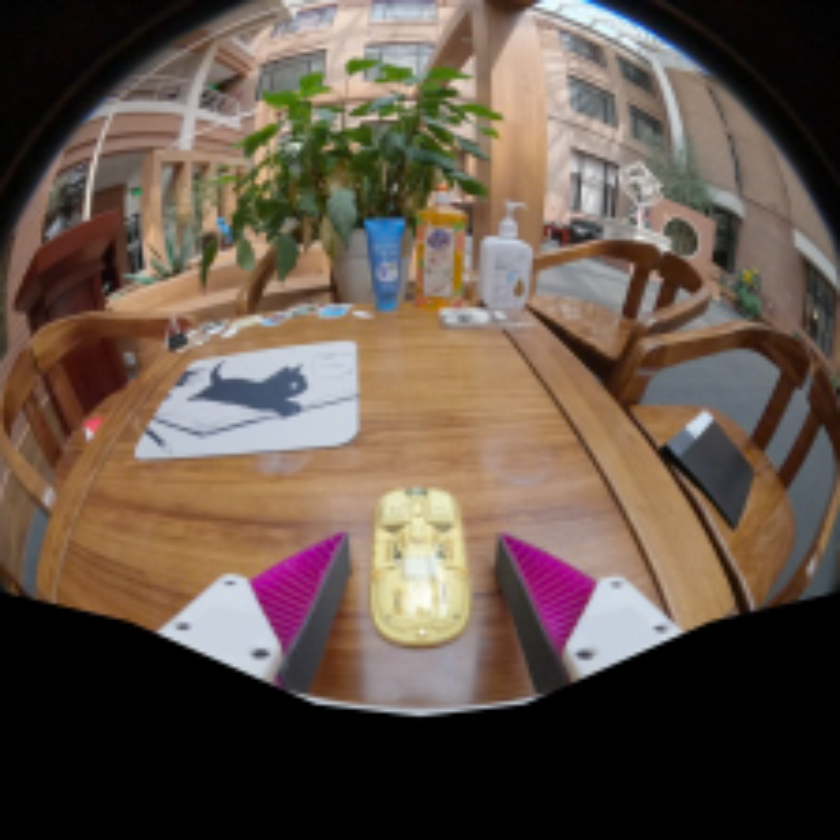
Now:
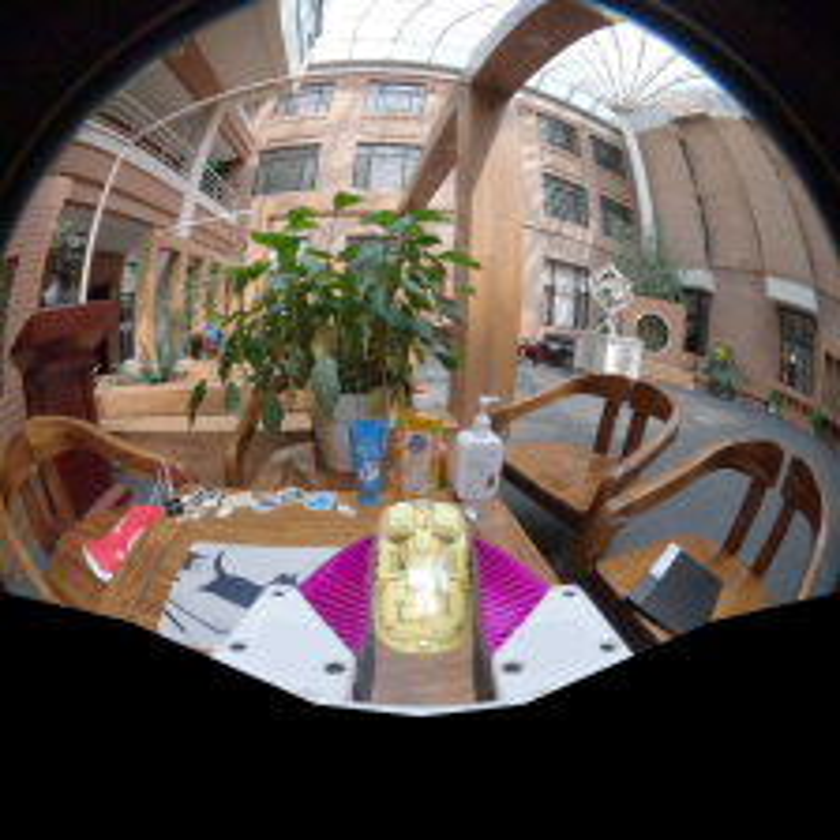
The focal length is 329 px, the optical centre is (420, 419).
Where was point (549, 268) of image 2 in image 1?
[576, 158]
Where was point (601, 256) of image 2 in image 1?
[631, 155]
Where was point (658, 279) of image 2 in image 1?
[688, 189]
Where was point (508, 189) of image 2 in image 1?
[528, 71]
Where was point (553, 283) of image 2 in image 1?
[580, 172]
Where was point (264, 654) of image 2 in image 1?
on the gripper
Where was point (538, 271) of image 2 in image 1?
[564, 160]
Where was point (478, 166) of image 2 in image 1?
[496, 51]
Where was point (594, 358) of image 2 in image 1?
hidden
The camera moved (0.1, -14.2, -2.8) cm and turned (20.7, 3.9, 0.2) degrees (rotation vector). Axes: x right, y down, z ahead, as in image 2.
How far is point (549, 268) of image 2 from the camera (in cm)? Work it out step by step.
In image 1: (576, 158)
Lens distortion: too large to triangulate
Depth: about 695.5 cm
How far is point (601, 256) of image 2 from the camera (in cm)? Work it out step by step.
In image 1: (631, 155)
Lens distortion: too large to triangulate
Depth: about 686.1 cm
